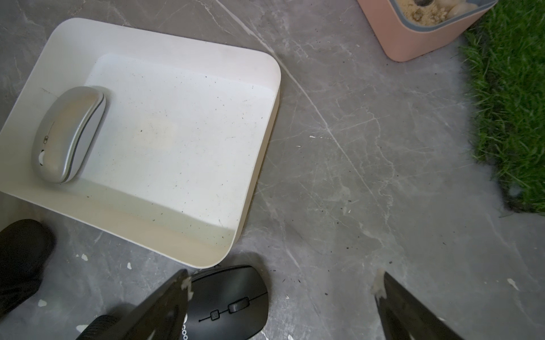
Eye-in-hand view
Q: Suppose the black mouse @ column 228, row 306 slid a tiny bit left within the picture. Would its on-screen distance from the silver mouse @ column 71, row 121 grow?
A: no
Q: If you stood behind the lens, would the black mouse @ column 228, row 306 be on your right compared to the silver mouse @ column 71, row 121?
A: yes
